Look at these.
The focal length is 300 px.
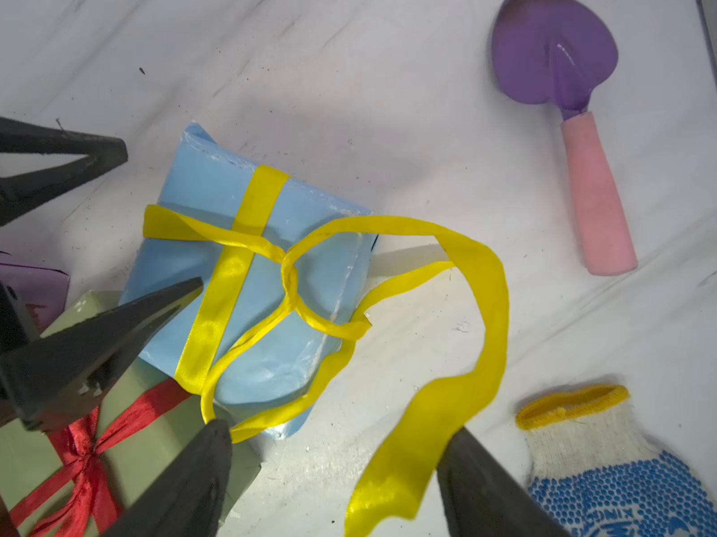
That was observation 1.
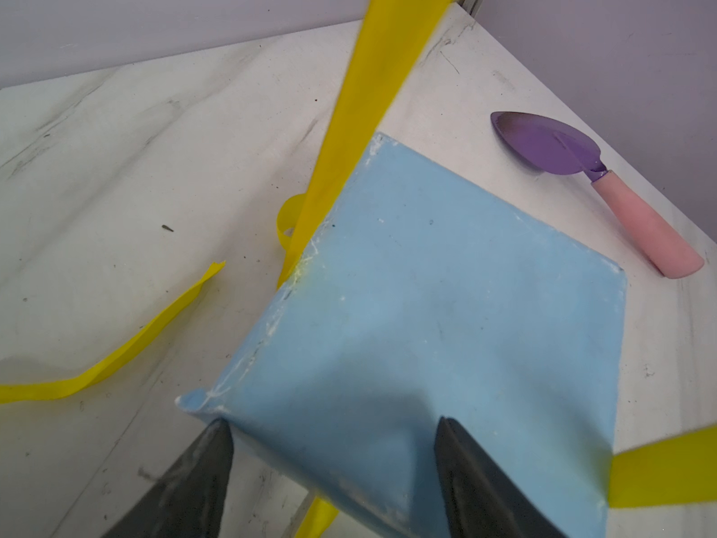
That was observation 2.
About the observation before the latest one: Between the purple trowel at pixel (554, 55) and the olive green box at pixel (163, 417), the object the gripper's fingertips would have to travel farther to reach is the purple trowel.
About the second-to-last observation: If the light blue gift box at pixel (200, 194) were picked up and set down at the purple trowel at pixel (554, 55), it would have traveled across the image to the right.
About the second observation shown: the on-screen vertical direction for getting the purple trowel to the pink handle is down
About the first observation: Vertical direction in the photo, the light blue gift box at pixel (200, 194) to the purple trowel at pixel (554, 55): up.
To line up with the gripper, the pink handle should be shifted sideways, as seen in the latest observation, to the left.
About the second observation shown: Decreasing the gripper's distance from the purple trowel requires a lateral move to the right.
